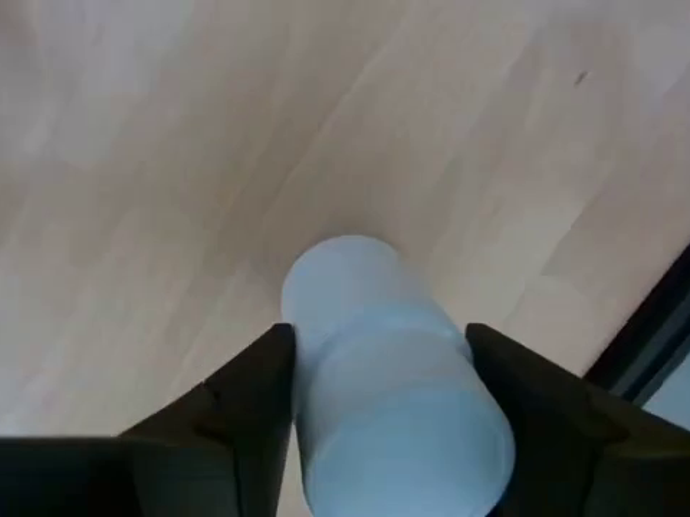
<question>At what distance from the camera does the spot at [534, 434] appear? Measure in centimetres. Round it. Digits only.</question>
<answer>7</answer>
<question>From the spot at [128, 382], how far is the spot at [222, 338]? Measure in centimetres. Round it. Digits only.</question>
<answer>3</answer>
<question>If I'm looking through this camera, how far away is the spot at [466, 68]? Measure in centimetres. Round it. Digits only.</question>
<answer>14</answer>
<question>From the camera, how far is the spot at [128, 382]? Measure in centimetres. Round it. Digits only.</question>
<answer>15</answer>
<question>How far does the camera sit from the spot at [222, 338]? Measure in centimetres. Round it. Digits only.</question>
<answer>15</answer>
<question>distance camera the spot at [408, 147]
Measure in centimetres. Round it. Digits only.</question>
<answer>14</answer>
